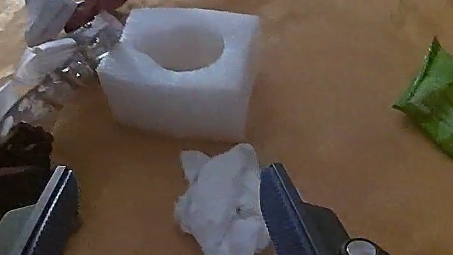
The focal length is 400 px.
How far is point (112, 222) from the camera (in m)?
0.185
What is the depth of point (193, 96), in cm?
18.8
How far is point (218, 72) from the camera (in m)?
0.188
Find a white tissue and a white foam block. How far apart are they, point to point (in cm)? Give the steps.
White tissue: pixel (221, 210), depth ~ 16.2 cm
White foam block: pixel (178, 74), depth ~ 19.1 cm
Offset across the image ~ 6.1 cm
Depth offset = 19.1 - 16.2 = 2.9 cm
Total distance = sqrt(offset across the image**2 + depth offset**2) = sqrt(6.1**2 + 2.9**2) = 6.8 cm
